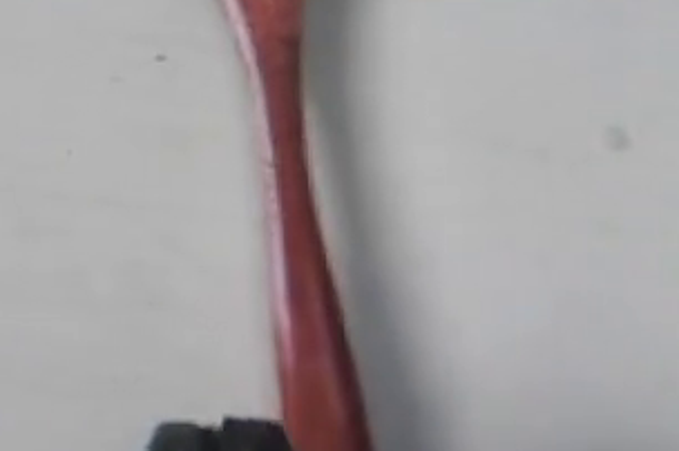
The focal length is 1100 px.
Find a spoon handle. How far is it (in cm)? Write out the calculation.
Position in the image: (327, 425)
Opposite edges: (276, 330), (341, 317)
Apparent size = √((341 - 276)² + (330 - 317)²) = 66 px
Real size ≈ 1.0 cm
Distance from the camera = focal length · real size / apparent size = 1100 · 1.0 / 66 = 16.7 cm
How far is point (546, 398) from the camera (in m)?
0.175
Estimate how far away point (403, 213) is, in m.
0.179
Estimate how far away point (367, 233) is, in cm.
17.8
